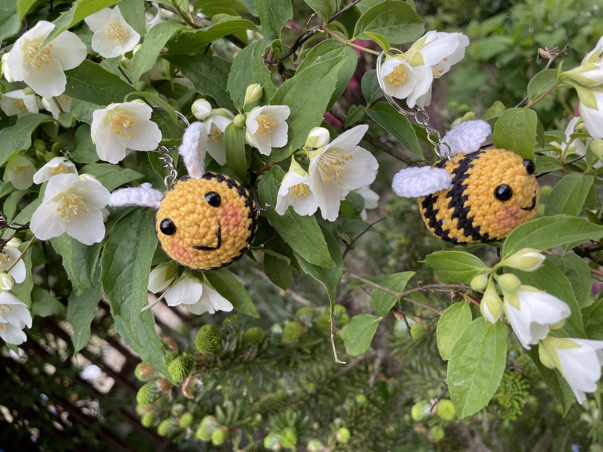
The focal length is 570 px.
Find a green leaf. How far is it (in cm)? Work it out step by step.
Location: (128, 267)
Edges: (128, 343), (134, 210)
Span in the image = √((134 − 128)² + (343 − 210)²) = 133 px
Physical span ≈ 5.8 cm
Depth = focal length × physical span / span in the image = 570 × 5.8 / 133 = 24.9 cm
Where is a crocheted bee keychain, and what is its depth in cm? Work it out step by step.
Location: (467, 182)
Edges: (377, 78), (518, 224)
Span in the image = √((518 − 377)² + (224 − 78)²) = 203 px
Physical span ≈ 8.6 cm
Depth = focal length × physical span / span in the image = 570 × 8.6 / 203 = 24.1 cm
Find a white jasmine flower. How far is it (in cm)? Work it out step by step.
Location: (340, 170)
Edges: (320, 213), (365, 125)
Span in the image = √((365 − 320)² + (213 − 125)²) = 99 px
Physical span ≈ 4.3 cm
Depth = focal length × physical span / span in the image = 570 × 4.3 / 99 = 24.8 cm
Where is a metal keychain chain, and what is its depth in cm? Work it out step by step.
Location: (414, 114)
Edges: (377, 57), (450, 161)
Span in the image = √((450 − 377)² + (161 − 57)²) = 127 px
Physical span ≈ 5.9 cm
Depth = focal length × physical span / span in the image = 570 × 5.9 / 127 = 26.5 cm
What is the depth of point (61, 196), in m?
0.237
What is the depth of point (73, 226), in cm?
24.3
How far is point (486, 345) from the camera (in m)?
0.226
